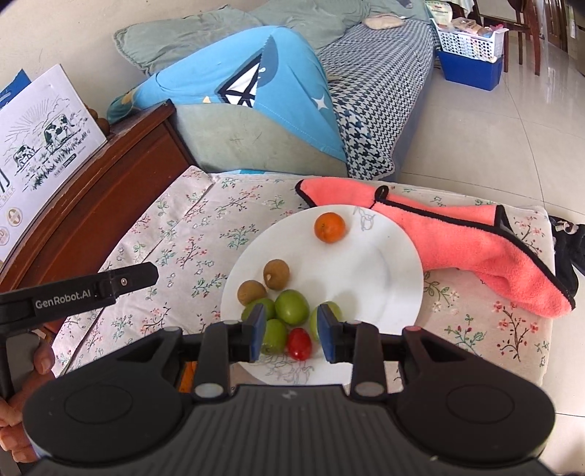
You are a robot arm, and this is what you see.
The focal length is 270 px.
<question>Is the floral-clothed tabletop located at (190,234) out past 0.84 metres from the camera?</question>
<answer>No</answer>
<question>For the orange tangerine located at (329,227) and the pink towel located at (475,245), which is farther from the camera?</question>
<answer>The orange tangerine</answer>
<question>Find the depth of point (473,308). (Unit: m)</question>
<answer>Around 0.20 metres</answer>
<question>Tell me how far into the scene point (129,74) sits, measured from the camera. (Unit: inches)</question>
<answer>Around 24 inches</answer>
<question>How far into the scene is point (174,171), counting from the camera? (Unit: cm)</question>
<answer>Around 50 centimetres</answer>
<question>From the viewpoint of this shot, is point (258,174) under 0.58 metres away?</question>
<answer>Yes</answer>
